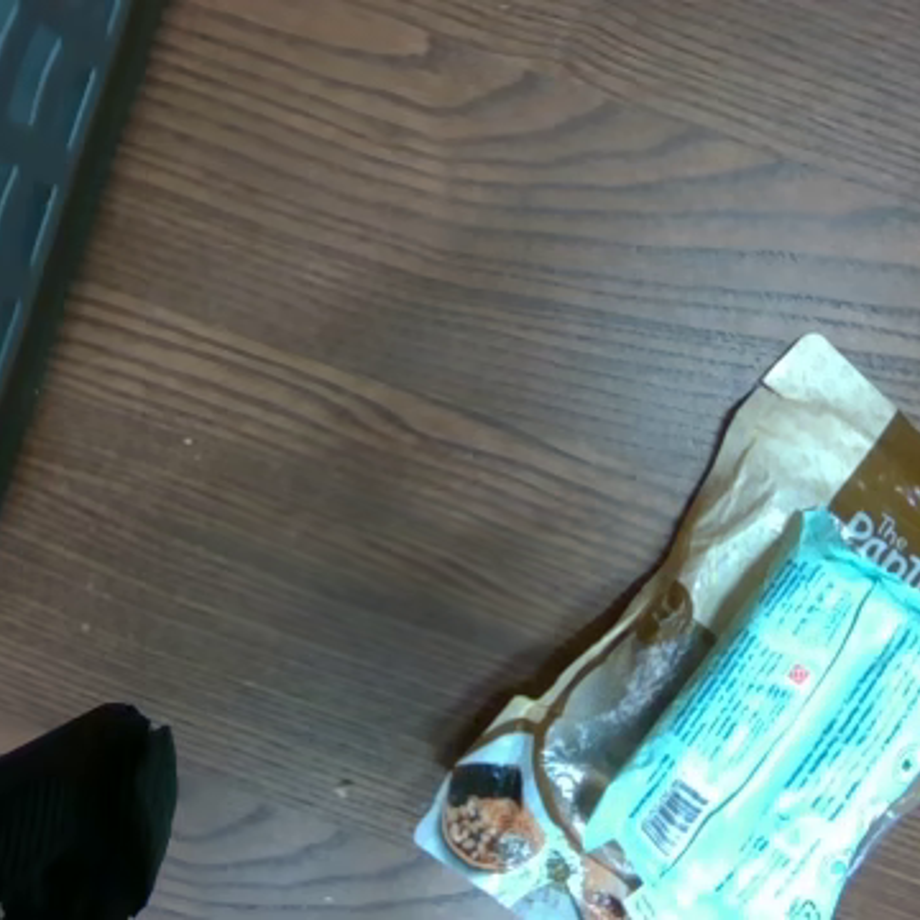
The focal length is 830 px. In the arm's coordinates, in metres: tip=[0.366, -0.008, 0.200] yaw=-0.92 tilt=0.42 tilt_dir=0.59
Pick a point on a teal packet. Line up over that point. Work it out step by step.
Teal packet: at (813, 716)
Going straight down, the gripper lands at: (538, 533)
Error right in the picture ≈ 0.084 m
Error up in the picture ≈ -0.049 m
Picture right, in the arm's axes = (cos(yaw), sin(yaw)) = (cos(-0.92), sin(-0.92)) = (0.606, -0.796)
Picture up, in the arm's axes = (-sin(yaw), cos(yaw)) = (0.796, 0.606)
Move = error right × picture right + error up × picture up = 0.084 × (0.606, -0.796) + (-0.049) × (0.796, 0.606) = (0.012, -0.097) m
Goal = tip + move = (0.366, -0.008) + (0.012, -0.097) = (0.378, -0.105) m
Distance to move = √(0.012² + (-0.097)²) = 0.098 m
Lined up before moving (within 0.02 m)? 0.098 ≥ 0.02, so no
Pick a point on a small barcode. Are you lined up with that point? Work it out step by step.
Small barcode: at (683, 806)
Going straight down, the gripper lands at: (538, 533)
Error right in the picture ≈ 0.045 m
Error up in the picture ≈ -0.077 m
Picture right, in the arm's axes = (cos(yaw), sin(yaw)) = (cos(-0.92), sin(-0.92)) = (0.606, -0.796)
Picture up, in the arm's axes = (-sin(yaw), cos(yaw)) = (0.796, 0.606)
Move = error right × picture right + error up × picture up = 0.045 × (0.606, -0.796) + (-0.077) × (0.796, 0.606) = (-0.034, -0.082) m
Goal = tip + move = (0.366, -0.008) + (-0.034, -0.082) = (0.332, -0.090) m
Distance to move = √((-0.034)² + (-0.082)²) = 0.089 m
Lined up (within 0.02 m)? 0.089 ≥ 0.02, so no
